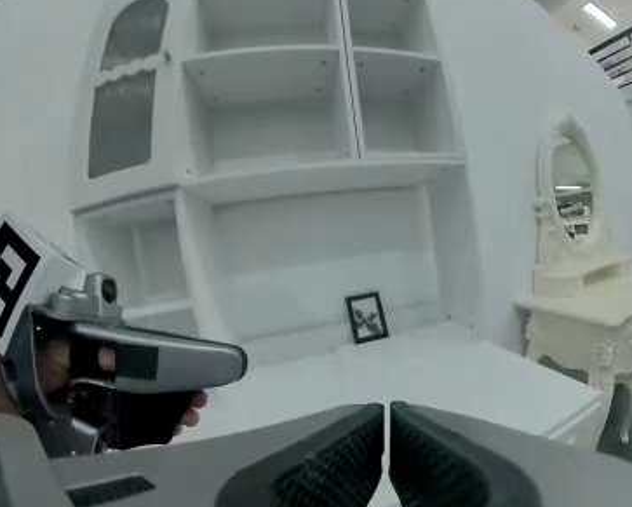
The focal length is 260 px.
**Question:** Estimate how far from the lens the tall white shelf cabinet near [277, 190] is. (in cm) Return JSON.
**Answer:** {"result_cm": 79.2}

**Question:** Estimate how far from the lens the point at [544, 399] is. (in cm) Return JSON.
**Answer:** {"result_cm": 32.4}

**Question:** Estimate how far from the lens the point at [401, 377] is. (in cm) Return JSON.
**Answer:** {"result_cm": 56.9}

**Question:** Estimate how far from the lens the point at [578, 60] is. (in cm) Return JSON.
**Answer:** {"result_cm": 98.6}

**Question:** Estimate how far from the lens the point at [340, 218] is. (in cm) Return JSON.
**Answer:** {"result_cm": 88.1}

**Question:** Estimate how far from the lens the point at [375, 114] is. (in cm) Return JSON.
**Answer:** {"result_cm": 88.3}

